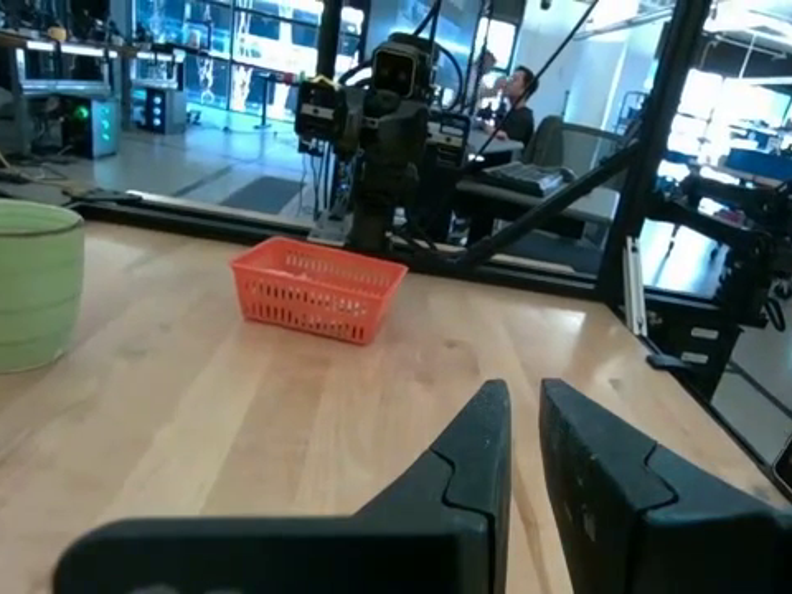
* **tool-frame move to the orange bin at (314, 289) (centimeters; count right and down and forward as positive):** -15.3, 9.8, 36.1
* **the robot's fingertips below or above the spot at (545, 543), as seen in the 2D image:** above
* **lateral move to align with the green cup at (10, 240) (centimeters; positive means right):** -29.4
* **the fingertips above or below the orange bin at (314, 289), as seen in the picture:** below
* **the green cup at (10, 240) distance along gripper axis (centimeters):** 22.1
